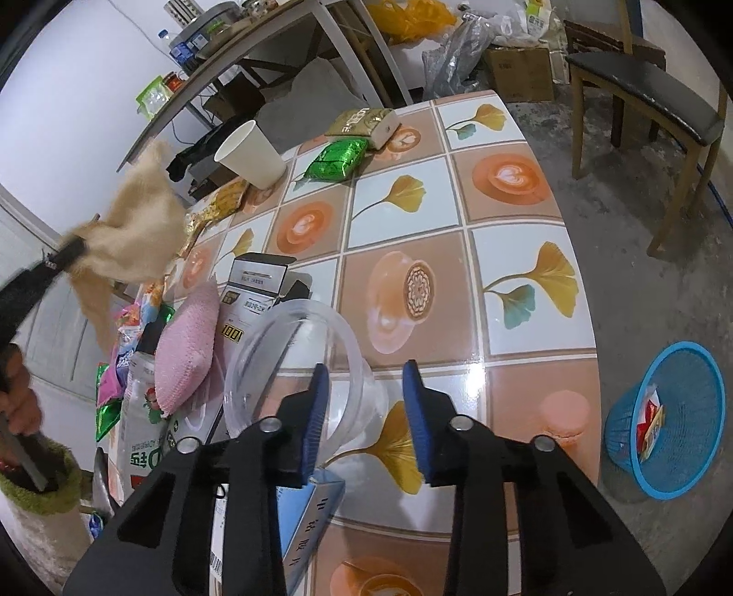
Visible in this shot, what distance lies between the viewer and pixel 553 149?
0.724m

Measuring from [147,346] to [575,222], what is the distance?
3.124 feet

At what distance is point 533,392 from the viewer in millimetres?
125

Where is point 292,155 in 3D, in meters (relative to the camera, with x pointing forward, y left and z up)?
(0.367, 0.105, 0.218)

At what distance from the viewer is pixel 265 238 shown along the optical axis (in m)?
0.294

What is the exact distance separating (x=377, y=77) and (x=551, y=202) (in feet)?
4.631

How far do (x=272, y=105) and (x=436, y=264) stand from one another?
1287mm

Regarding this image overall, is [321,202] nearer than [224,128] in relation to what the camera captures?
Yes

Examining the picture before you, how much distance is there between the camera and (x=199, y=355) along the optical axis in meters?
0.176

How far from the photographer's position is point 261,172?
1.080 feet

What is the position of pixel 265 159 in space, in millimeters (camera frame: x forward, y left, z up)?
(319, 128, 187)

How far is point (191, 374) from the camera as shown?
16.9 centimetres

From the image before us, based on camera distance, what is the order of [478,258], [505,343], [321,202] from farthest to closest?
[321,202] > [478,258] > [505,343]

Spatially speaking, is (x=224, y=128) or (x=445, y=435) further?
(x=224, y=128)

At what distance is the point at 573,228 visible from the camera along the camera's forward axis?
60.0 cm

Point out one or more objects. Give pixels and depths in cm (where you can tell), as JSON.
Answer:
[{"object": "counter", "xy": [458, 206], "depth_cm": 19.8}, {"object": "blue bin", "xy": [664, 413]}]

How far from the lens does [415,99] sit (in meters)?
1.129
